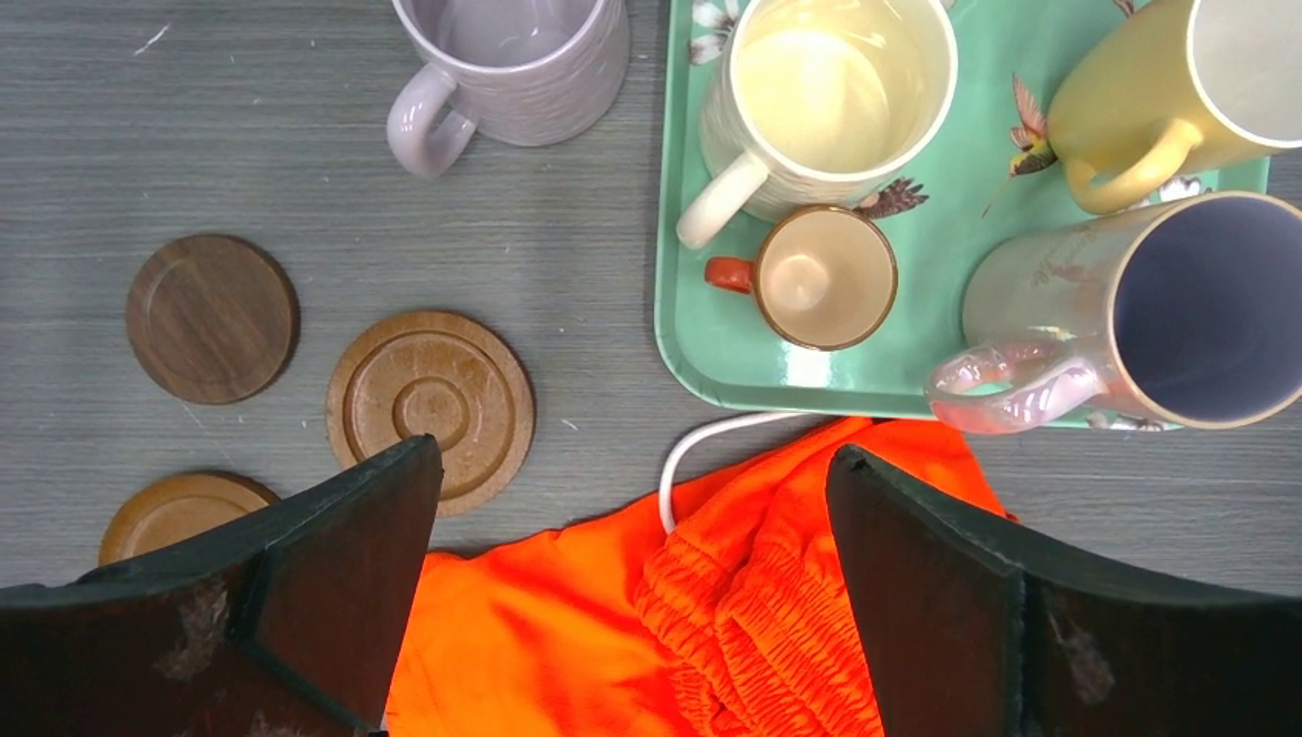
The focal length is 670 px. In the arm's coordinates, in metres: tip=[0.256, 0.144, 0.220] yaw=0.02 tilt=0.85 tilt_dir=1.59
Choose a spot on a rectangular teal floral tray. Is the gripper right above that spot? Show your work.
Rectangular teal floral tray: at (743, 369)
Where the gripper would land: (638, 401)
Offset right in the picture: about 0.056 m
Offset up in the picture: about 0.018 m
Picture right, in the arm's axes = (cos(yaw), sin(yaw)) = (cos(0.02), sin(0.02)) = (1.000, 0.020)
Picture up, in the arm's axes = (-sin(yaw), cos(yaw)) = (-0.020, 1.000)
Move = offset right * picture right + offset up * picture up = 0.056 * (1.000, 0.020) + 0.018 * (-0.020, 1.000) = (0.056, 0.019) m
Goal = tip + move = (0.256, 0.144) + (0.056, 0.019) = (0.312, 0.163) m
Length of the move = sqrt(0.056^2 + 0.019^2) = 0.059 m
Lined up (within 0.02 m)? 0.059 >= 0.02, so no
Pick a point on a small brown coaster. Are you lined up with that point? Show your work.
Small brown coaster: at (192, 502)
Where the gripper would land: (638, 401)
Offset right in the picture: about -0.238 m
Offset up in the picture: about -0.052 m
Picture right, in the arm's axes = (cos(yaw), sin(yaw)) = (cos(0.02), sin(0.02)) = (1.000, 0.020)
Picture up, in the arm's axes = (-sin(yaw), cos(yaw)) = (-0.020, 1.000)
Move = offset right * picture right + offset up * picture up = -0.238 * (1.000, 0.020) + (-0.052) * (-0.020, 1.000) = (-0.237, -0.057) m
Goal = tip + move = (0.256, 0.144) + (-0.237, -0.057) = (0.019, 0.087) m
Length of the move = sqrt((-0.237)^2 + (-0.057)^2) = 0.244 m
Lined up (within 0.02 m)? 0.244 >= 0.02, so no
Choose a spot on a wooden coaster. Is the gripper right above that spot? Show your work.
Wooden coaster: at (427, 376)
Where the gripper would land: (638, 401)
Offset right in the picture: about -0.111 m
Offset up in the picture: about 0.014 m
Picture right, in the arm's axes = (cos(yaw), sin(yaw)) = (cos(0.02), sin(0.02)) = (1.000, 0.020)
Picture up, in the arm's axes = (-sin(yaw), cos(yaw)) = (-0.020, 1.000)
Move = offset right * picture right + offset up * picture up = -0.111 * (1.000, 0.020) + 0.014 * (-0.020, 1.000) = (-0.111, 0.012) m
Goal = tip + move = (0.256, 0.144) + (-0.111, 0.012) = (0.145, 0.156) m
Length of the move = sqrt((-0.111)^2 + 0.012^2) = 0.112 m
Lined up (within 0.02 m)? 0.112 >= 0.02, so no
